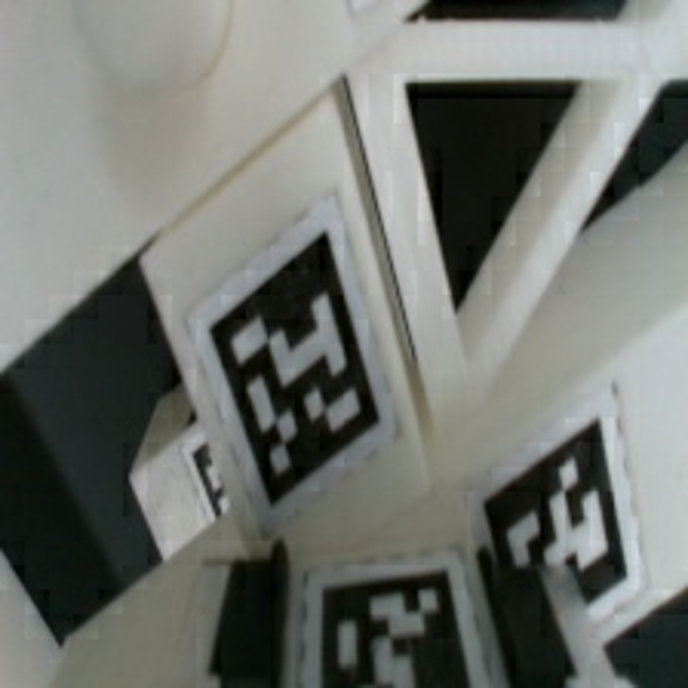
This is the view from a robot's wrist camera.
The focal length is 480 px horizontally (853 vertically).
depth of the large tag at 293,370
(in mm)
About 75 mm.
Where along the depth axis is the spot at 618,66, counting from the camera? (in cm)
Approximately 7.3 cm.
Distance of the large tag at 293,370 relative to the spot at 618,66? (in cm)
My estimate is 5.6 cm.
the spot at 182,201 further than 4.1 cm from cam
yes
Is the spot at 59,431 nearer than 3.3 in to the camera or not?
no
